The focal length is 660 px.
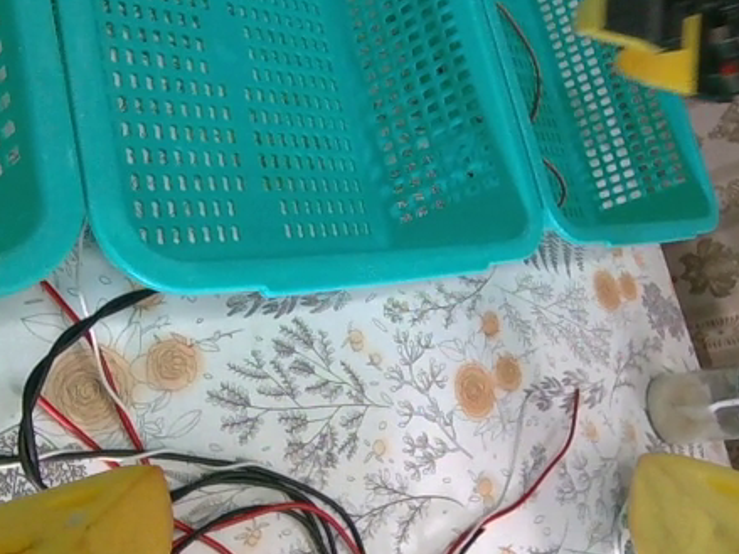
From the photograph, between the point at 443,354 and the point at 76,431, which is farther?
the point at 443,354

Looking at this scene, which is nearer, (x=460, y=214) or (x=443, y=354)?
(x=460, y=214)

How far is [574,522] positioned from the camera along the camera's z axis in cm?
49.7

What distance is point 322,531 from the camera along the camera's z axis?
0.367 meters

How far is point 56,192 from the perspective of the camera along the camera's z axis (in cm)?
22.3

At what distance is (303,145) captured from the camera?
432 mm

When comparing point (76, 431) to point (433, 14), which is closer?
point (76, 431)

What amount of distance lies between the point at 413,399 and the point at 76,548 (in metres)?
0.369

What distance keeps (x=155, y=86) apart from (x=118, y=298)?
13.0 cm

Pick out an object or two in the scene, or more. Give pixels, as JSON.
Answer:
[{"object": "cables", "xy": [231, 522]}]

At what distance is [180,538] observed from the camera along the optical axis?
313 mm

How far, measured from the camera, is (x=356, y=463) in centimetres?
39.3

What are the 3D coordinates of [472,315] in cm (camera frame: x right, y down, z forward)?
(7.7, 2.9, 48.9)

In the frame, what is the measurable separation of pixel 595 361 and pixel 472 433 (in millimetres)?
173

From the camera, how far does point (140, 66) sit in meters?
0.371

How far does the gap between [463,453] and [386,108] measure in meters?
0.243

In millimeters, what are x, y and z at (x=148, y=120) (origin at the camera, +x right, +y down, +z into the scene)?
(-123, -87, 365)

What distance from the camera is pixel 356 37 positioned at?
46.9 cm
